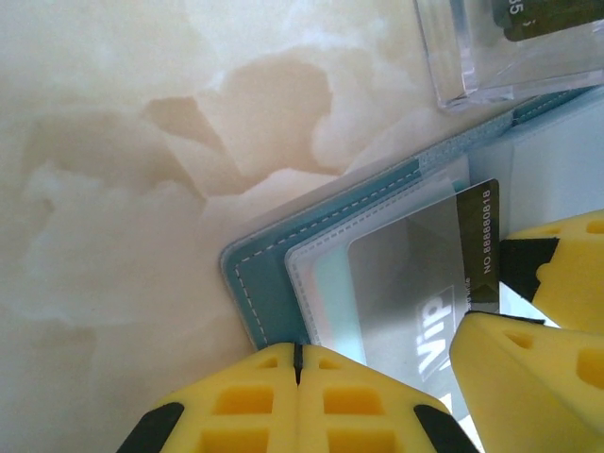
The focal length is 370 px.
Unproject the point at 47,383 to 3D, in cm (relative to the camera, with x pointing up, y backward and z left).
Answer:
(-3.0, -7.1, 4.8)

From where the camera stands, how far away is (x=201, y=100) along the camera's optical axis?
0.233 feet

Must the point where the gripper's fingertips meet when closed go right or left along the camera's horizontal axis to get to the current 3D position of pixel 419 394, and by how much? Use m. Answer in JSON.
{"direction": "right", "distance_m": 0.022}

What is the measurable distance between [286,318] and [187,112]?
0.170 feet

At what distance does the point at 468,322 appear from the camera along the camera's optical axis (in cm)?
8.5

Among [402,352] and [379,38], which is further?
[402,352]

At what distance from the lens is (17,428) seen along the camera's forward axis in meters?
0.070

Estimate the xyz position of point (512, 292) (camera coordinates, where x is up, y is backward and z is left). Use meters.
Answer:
(-0.022, -0.127, -0.075)

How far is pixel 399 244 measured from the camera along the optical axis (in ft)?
0.319

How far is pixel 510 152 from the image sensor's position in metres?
0.112

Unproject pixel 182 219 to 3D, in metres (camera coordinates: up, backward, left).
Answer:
(0.002, -0.075, 0.023)

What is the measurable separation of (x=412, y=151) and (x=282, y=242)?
0.151 ft

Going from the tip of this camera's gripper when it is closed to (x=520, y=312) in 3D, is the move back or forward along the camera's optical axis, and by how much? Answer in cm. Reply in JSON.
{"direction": "forward", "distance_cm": 4.0}

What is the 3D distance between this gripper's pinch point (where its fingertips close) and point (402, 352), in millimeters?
33

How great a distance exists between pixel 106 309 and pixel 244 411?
3.4cm

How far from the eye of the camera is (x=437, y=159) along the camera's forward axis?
103 millimetres

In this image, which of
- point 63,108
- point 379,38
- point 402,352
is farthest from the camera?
point 402,352

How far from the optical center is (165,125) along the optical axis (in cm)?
6.9

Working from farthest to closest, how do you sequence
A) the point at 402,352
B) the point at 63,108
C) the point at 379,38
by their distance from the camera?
the point at 402,352 > the point at 379,38 > the point at 63,108

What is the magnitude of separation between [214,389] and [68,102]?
56mm

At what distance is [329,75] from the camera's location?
3.27 inches

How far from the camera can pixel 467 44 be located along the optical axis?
101 millimetres

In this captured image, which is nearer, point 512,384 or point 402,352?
point 512,384

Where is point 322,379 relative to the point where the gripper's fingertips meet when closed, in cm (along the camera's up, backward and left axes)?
(0.5, 2.2, -0.4)

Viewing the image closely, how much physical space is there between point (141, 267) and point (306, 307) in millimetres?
38

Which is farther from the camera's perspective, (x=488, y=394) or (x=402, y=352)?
(x=402, y=352)
